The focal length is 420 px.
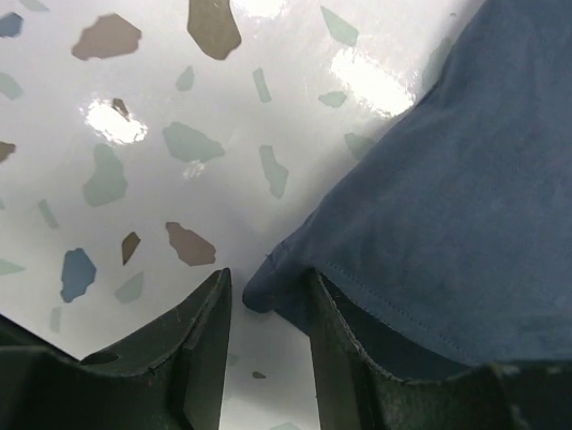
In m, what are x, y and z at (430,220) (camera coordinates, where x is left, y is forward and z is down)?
(-0.049, 0.147, 0.002)

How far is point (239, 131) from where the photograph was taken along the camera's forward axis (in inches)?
5.56

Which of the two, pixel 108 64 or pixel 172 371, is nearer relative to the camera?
pixel 172 371

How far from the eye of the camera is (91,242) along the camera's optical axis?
14.7cm

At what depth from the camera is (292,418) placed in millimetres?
167

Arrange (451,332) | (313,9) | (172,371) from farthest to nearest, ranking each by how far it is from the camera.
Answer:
(451,332) > (313,9) > (172,371)

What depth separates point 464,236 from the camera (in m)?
0.15

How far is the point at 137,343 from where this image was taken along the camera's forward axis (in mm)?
81

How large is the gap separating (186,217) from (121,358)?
0.08 m

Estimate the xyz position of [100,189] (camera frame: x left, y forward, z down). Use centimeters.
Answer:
(6.4, 14.4, -0.9)

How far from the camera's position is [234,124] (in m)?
0.14

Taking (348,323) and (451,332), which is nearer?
(348,323)

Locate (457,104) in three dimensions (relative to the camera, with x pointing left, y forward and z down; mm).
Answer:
(-55, 139, -36)

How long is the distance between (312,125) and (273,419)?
11.5 centimetres

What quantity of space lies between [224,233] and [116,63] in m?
0.07

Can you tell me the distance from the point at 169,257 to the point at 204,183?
0.03 m

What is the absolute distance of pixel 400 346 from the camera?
0.266 feet

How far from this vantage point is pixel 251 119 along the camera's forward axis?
140 mm

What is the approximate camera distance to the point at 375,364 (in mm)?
68

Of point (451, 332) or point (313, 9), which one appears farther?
point (451, 332)

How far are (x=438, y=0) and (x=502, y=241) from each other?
0.08 m

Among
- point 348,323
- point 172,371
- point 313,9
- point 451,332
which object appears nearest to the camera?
point 172,371

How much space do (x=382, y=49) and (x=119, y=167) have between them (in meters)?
0.10
